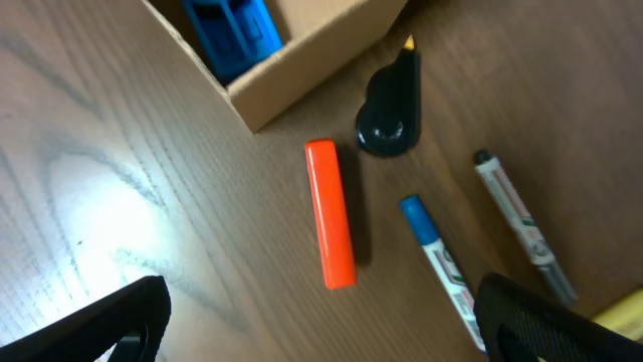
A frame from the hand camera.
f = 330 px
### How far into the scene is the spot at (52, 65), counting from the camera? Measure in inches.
9.4 inches

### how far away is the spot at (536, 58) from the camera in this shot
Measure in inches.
10.7 inches

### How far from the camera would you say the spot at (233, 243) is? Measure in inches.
9.7 inches

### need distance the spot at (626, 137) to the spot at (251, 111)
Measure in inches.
12.4 inches

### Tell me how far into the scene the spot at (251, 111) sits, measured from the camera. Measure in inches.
7.6 inches

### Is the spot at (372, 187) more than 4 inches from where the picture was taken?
yes

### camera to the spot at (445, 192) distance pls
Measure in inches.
10.3 inches

